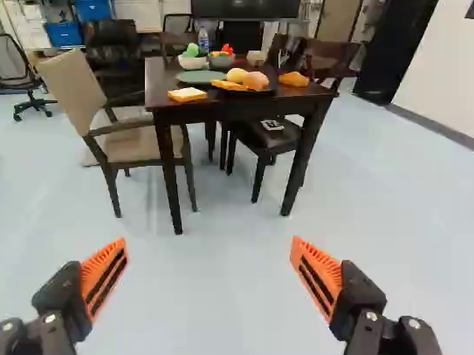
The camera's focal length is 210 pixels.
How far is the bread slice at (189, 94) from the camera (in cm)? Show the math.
Real span ≈ 14.2 cm
Endpoints: (169, 97), (206, 92)
Apparent span = √((206 − 169)² + (97 − 92)²) = 37 px
Depth = focal length × real span ÷ apparent span = 210 × 14.2 ÷ 37 = 80.6 cm
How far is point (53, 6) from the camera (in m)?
3.320
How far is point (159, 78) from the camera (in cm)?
103.8
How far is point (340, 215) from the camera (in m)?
1.338
